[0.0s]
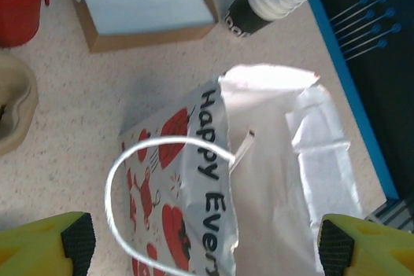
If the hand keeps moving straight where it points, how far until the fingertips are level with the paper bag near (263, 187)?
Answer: About 20.6 cm along the axis.
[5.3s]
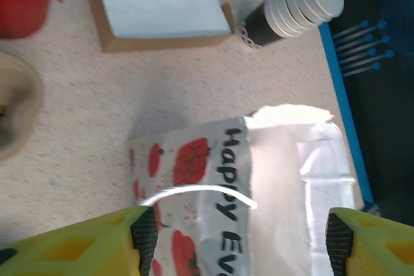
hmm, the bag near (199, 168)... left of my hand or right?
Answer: Left, that's it.
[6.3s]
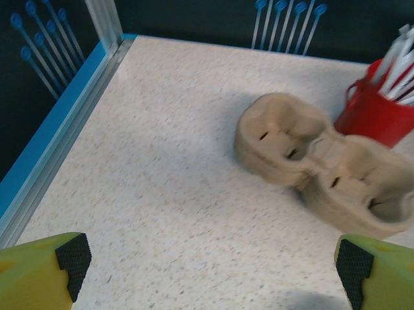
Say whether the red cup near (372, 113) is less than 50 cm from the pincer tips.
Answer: Yes
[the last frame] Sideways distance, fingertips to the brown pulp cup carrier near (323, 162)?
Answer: Approximately 12.9 cm to the right.
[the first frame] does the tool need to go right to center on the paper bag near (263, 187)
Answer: Yes
